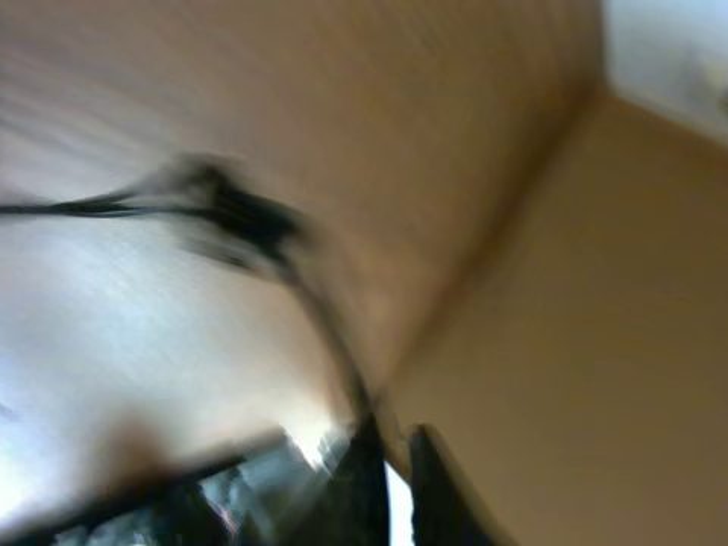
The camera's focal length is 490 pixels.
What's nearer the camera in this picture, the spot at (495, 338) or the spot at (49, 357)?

The spot at (49, 357) is closer.

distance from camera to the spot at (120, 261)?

12.7 in.

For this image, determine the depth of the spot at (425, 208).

The spot at (425, 208) sits about 23.4 in away.

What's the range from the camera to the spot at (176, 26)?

It's roughly 10.2 in from the lens.

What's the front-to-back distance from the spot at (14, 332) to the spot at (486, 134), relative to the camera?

The spot at (486, 134) sits 11.8 in further back.

